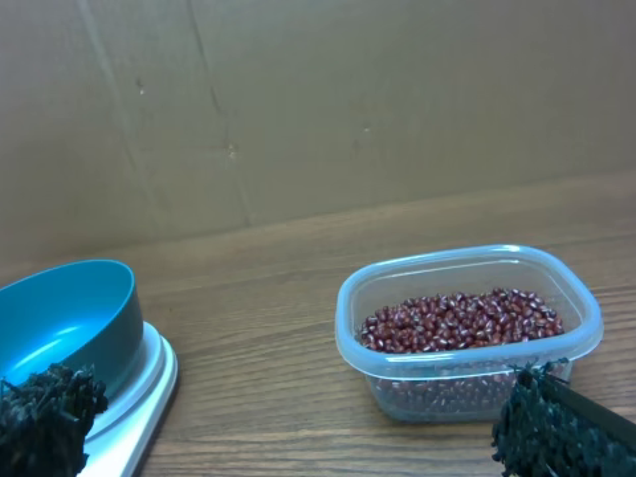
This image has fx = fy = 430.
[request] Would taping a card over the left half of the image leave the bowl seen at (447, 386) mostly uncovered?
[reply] yes
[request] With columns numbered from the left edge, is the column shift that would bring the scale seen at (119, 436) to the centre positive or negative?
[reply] positive
